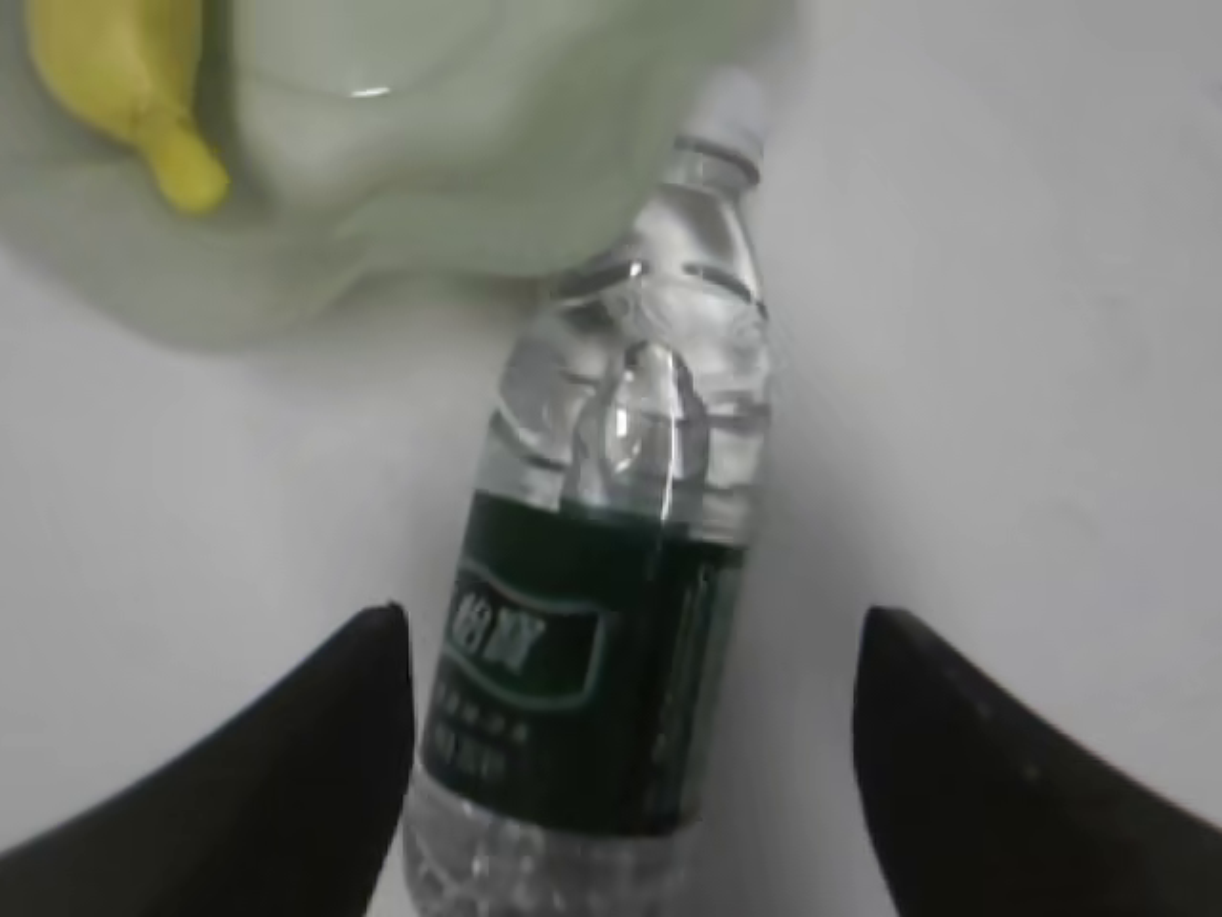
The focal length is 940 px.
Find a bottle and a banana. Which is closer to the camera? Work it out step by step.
Bottle: at (554, 801), depth ≈ 16.8 cm
Banana: at (117, 62), depth ≈ 19.0 cm
Compare the depths: 16.8 < 19.0
Closer to the camera: bottle
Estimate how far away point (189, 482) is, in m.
0.22
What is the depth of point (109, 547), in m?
0.22
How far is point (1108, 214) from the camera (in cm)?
23.9
